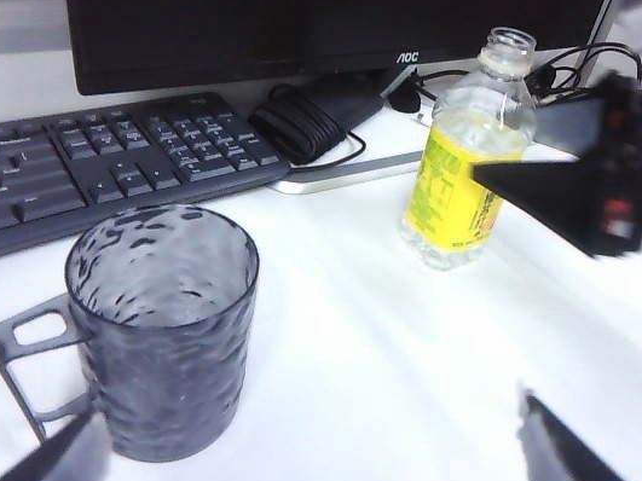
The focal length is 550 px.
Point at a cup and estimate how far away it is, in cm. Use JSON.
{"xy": [155, 308], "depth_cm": 28.3}
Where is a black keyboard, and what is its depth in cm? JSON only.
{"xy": [47, 175], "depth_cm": 36.9}
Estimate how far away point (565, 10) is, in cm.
56.5
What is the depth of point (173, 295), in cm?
28.1
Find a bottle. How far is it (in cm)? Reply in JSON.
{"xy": [486, 114], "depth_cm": 33.2}
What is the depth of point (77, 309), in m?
0.201
